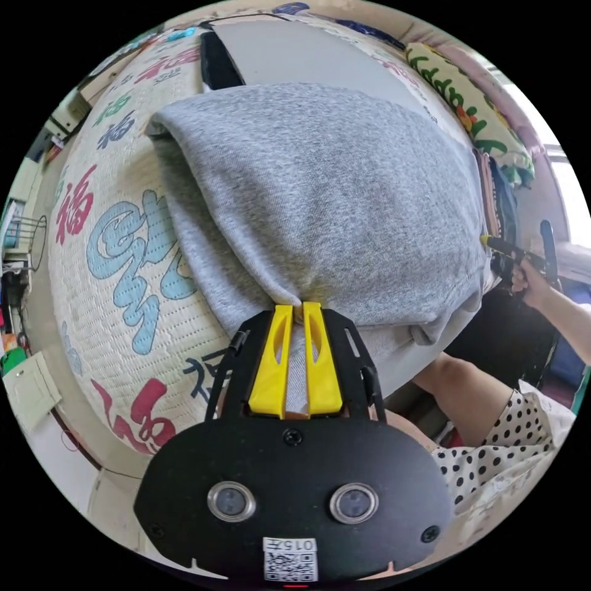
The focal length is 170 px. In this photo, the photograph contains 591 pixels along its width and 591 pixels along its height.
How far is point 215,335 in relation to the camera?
19.6 centimetres

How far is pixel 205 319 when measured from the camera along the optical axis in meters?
0.191

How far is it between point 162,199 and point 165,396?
25.6cm

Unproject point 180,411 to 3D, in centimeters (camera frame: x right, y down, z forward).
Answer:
(-16.3, 15.1, 17.6)

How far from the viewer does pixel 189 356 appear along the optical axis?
0.607ft

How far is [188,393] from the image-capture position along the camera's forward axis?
7.20 inches

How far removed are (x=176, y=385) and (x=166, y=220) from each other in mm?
209

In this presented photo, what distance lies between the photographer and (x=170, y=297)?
0.176 m

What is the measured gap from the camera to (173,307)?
17.8cm

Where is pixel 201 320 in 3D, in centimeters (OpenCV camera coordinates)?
(-11.6, 2.2, 19.0)

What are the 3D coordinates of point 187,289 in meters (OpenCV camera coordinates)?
(-0.132, -0.015, 0.182)

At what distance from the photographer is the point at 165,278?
173 millimetres

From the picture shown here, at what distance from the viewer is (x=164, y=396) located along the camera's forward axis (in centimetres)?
16.9

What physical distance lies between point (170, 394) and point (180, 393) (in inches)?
0.62

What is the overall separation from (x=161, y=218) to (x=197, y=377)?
20.6 centimetres

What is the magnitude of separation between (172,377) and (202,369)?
45 mm

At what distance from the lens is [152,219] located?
0.156 m
